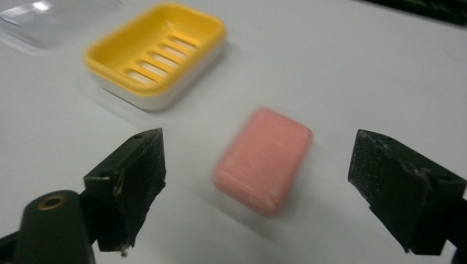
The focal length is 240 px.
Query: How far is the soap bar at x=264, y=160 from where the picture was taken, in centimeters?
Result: About 16.7 centimeters.
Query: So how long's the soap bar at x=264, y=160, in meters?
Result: About 0.074 meters.
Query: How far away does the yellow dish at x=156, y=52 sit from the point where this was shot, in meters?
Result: About 0.260 meters.
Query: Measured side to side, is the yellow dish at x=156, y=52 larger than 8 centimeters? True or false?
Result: True.
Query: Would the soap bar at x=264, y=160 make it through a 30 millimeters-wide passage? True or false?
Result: False.
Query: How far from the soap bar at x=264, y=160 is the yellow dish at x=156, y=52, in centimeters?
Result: About 17.7 centimeters.
